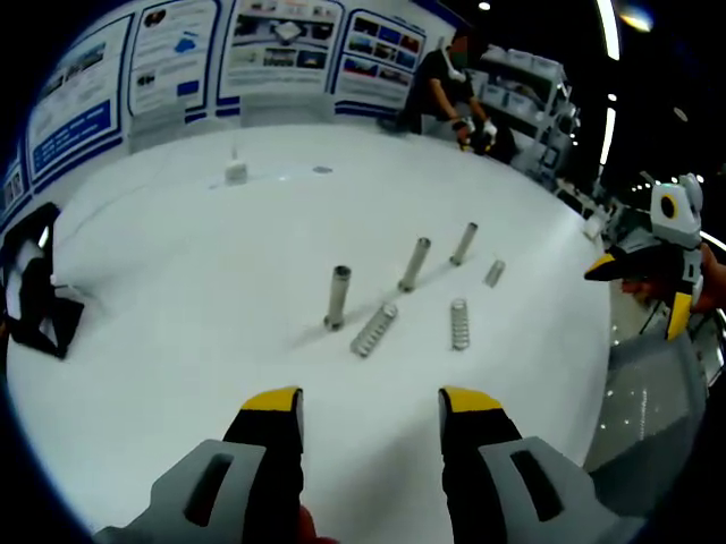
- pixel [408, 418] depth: 144 mm
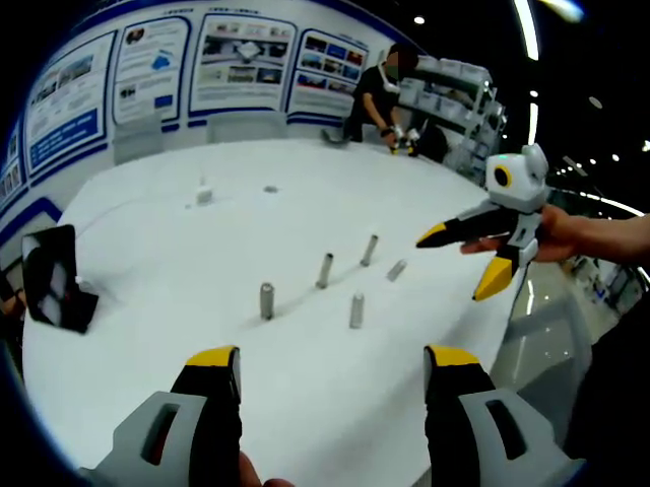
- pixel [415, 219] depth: 552 mm
